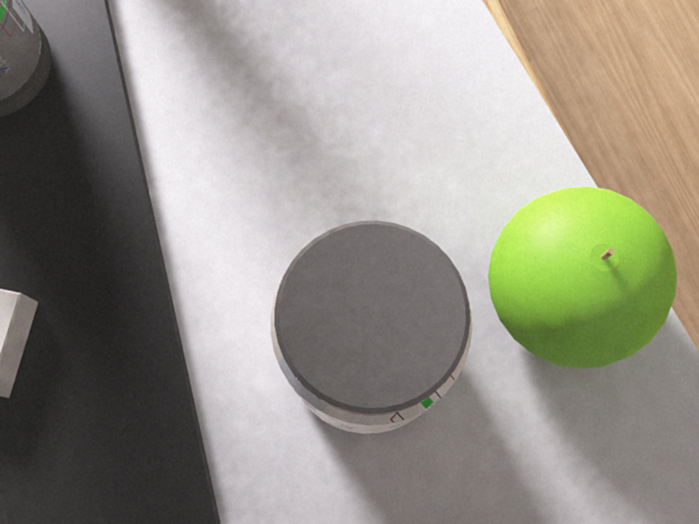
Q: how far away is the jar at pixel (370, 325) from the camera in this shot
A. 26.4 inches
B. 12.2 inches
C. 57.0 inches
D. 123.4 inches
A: B.
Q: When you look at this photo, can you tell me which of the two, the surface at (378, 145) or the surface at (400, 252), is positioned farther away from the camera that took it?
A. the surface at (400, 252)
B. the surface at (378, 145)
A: B.
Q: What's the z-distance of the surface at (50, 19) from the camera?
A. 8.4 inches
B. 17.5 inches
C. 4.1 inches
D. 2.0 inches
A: B.
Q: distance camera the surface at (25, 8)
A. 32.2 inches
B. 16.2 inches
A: B.
